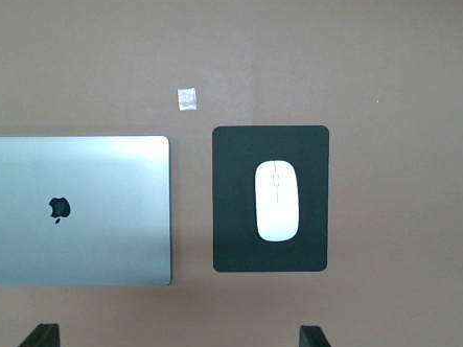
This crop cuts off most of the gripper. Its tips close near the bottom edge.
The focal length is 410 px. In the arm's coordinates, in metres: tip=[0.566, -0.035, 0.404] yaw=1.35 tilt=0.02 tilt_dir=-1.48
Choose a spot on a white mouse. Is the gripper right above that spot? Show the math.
White mouse: at (276, 183)
Spot straight below the gripper: (205, 198)
Error right in the picture ≈ 0.099 m
Error up in the picture ≈ 0.020 m
Picture right, in the arm's axes = (cos(yaw), sin(yaw)) = (cos(1.35), sin(1.35)) = (0.219, 0.976)
Picture up, in the arm's axes = (-sin(yaw), cos(yaw)) = (-0.976, 0.219)
Move = error right × picture right + error up × picture up = 0.099 × (0.219, 0.976) + 0.020 × (-0.976, 0.219) = (0.002, 0.101) m
Target = tip + move = (0.566, -0.035) + (0.002, 0.101) = (0.568, 0.066) m
Distance to move = √(0.002² + 0.101²) = 0.101 m
Lined up (within 0.02 m)? 0.101 ≥ 0.02, so no
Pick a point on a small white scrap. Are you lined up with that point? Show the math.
Small white scrap: at (185, 94)
Spot straight below the gripper: (205, 198)
Error right in the picture ≈ -0.027 m
Error up in the picture ≈ 0.146 m
Picture right, in the arm's axes = (cos(yaw), sin(yaw)) = (cos(1.35), sin(1.35)) = (0.219, 0.976)
Picture up, in the arm's axes = (-sin(yaw), cos(yaw)) = (-0.976, 0.219)
Move = error right × picture right + error up × picture up = -0.027 × (0.219, 0.976) + 0.146 × (-0.976, 0.219) = (-0.148, 0.006) m
Target = tip + move = (0.566, -0.035) + (-0.148, 0.006) = (0.418, -0.029) m
Distance to move = √((-0.148)² + 0.006²) = 0.148 m
Lined up (within 0.02 m)? 0.148 ≥ 0.02, so no
